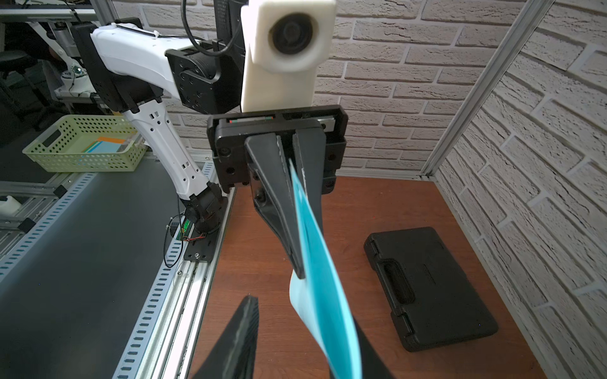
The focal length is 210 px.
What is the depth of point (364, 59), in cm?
59.8
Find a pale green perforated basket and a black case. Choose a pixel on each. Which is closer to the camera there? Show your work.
Pale green perforated basket: pixel (72, 132), depth ≈ 80.1 cm
Black case: pixel (439, 313), depth ≈ 42.7 cm
Depths: 42.7 < 80.1
Closer to the camera: black case
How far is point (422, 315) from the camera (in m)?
0.423
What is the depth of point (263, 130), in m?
0.155
